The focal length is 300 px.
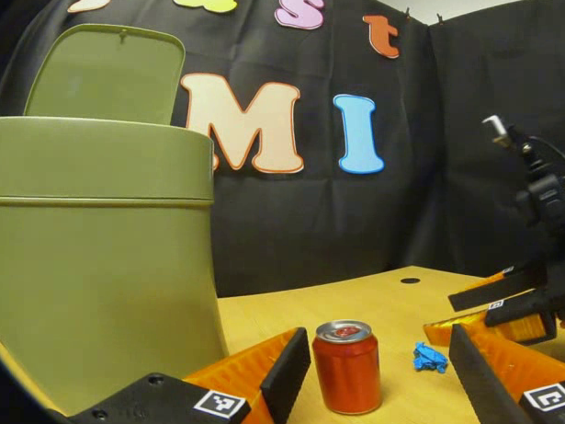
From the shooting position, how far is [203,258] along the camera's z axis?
0.556ft

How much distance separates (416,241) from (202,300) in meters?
0.934

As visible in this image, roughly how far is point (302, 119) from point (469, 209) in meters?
0.668

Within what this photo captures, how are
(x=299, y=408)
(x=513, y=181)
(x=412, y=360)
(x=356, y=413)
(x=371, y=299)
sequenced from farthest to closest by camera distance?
1. (x=513, y=181)
2. (x=371, y=299)
3. (x=412, y=360)
4. (x=299, y=408)
5. (x=356, y=413)

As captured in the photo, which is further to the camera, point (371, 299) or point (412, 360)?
point (371, 299)

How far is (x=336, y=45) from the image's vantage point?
840mm

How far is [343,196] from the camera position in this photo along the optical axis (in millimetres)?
838

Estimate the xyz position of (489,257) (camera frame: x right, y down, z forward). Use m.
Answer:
(0.668, 0.186, 0.785)

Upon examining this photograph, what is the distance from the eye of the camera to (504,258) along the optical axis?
0.738 meters

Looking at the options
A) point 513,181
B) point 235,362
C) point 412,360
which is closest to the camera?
point 235,362

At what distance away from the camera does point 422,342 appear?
13.24 inches

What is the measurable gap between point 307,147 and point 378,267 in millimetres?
474

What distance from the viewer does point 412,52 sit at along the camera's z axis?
98.6 cm

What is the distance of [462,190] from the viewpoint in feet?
2.952

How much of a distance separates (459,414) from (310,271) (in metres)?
0.624

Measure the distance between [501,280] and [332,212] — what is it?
0.608 metres

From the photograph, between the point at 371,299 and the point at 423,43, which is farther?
the point at 423,43

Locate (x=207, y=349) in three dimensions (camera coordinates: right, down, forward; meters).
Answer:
(-0.053, 0.094, 0.161)

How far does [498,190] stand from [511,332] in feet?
2.788

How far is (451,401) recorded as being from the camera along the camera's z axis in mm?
203

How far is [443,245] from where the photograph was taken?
0.994 metres

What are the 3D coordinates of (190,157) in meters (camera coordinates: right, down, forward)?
(-0.052, -0.032, 0.156)
